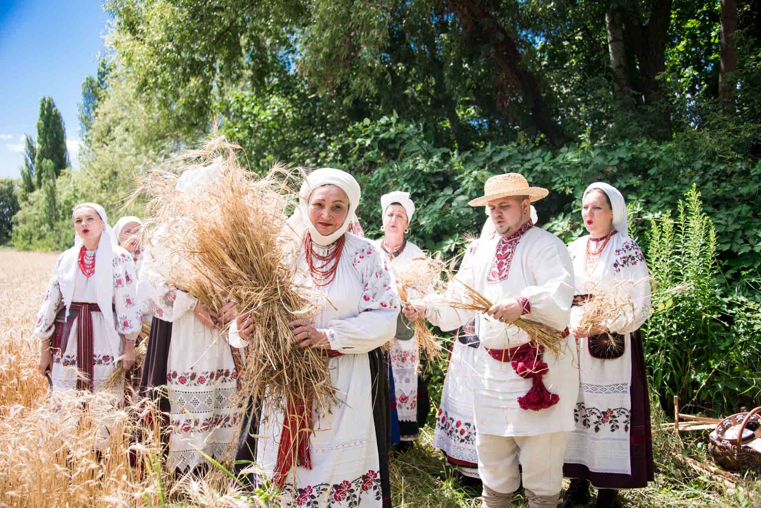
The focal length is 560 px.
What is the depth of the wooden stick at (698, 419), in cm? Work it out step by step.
Edges: (675, 417), (718, 423)
Real size ≈ 33.0 cm
Size in the image = √((718 − 675)² + (423 − 417)²) = 43 px
Distance = focal length × real size ÷ size in the image = 560 × 33.0 ÷ 43 = 429.8 cm
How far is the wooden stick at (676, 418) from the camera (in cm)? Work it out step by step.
Edges: (676, 395), (677, 441)
Real size ≈ 35.5 cm
Size in the image = √((677 − 676)² + (441 − 395)²) = 46 px
Distance = focal length × real size ÷ size in the image = 560 × 35.5 ÷ 46 = 432.2 cm
